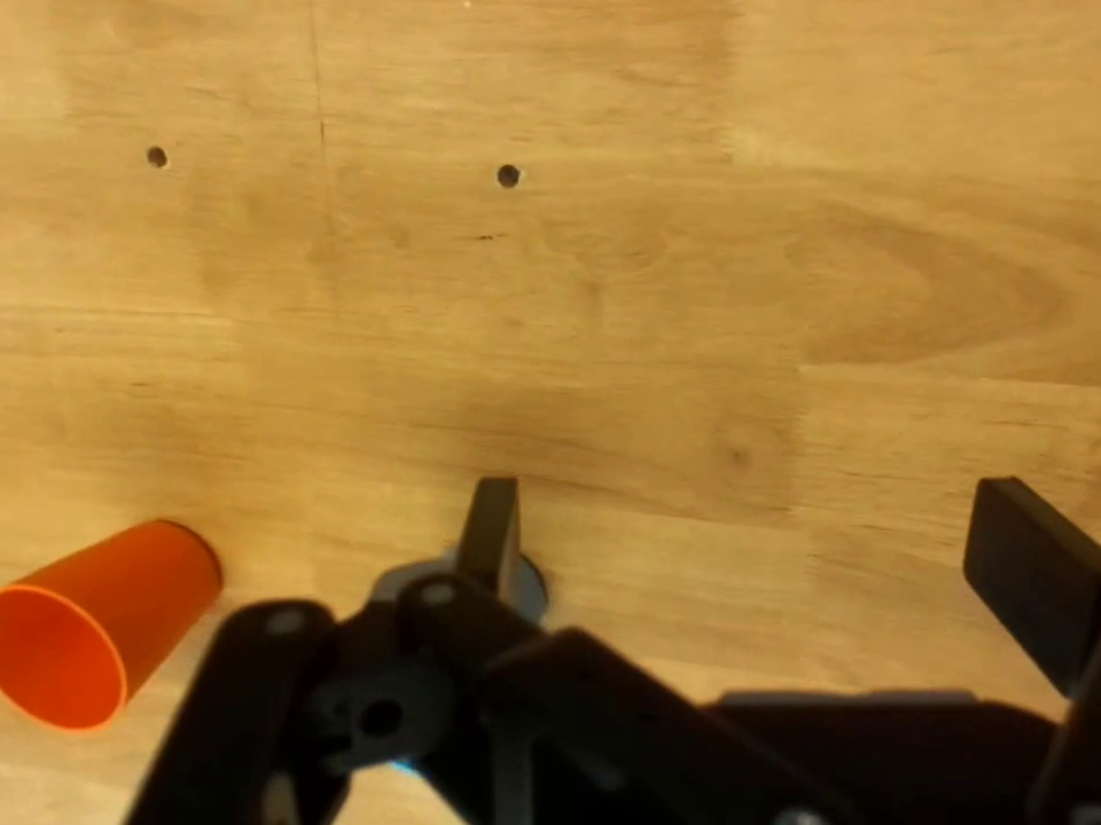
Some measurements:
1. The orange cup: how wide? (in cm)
6.5 cm
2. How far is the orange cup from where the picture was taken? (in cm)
36.1 cm
